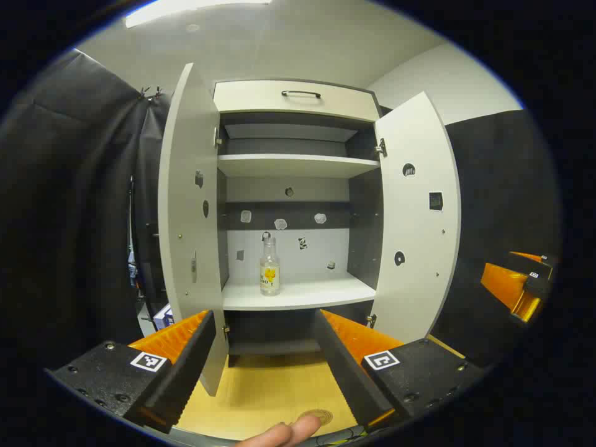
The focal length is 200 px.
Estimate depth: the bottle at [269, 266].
about 21.4 inches
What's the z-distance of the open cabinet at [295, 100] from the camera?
about 18.0 inches
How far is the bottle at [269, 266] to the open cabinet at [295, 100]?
about 21.4 inches
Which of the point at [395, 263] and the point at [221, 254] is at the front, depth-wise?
the point at [395, 263]
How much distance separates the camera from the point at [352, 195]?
about 29.6 inches
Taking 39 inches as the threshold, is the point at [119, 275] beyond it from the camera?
nope
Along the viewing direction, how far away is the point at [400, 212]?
about 17.8 inches
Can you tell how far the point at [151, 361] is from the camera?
about 2.0 inches
